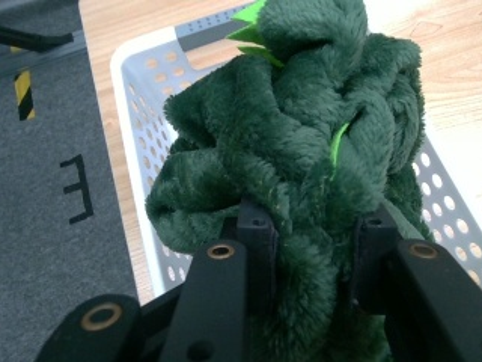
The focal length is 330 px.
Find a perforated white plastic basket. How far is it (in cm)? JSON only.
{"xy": [152, 71], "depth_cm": 23.3}
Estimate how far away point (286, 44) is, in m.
0.082
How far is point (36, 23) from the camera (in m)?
1.125
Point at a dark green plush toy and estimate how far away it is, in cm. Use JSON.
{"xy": [297, 124], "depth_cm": 7.6}
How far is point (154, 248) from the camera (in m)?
0.172
